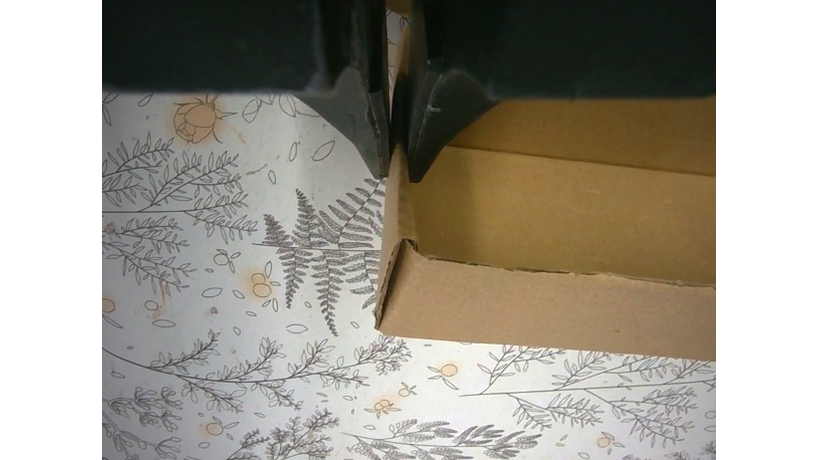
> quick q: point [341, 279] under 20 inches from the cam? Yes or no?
yes
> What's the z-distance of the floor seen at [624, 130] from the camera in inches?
7
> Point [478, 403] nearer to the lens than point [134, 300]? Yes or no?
no
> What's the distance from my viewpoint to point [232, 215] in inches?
8
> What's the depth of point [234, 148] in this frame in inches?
7
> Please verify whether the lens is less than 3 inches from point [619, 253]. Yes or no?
no
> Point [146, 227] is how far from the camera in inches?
8
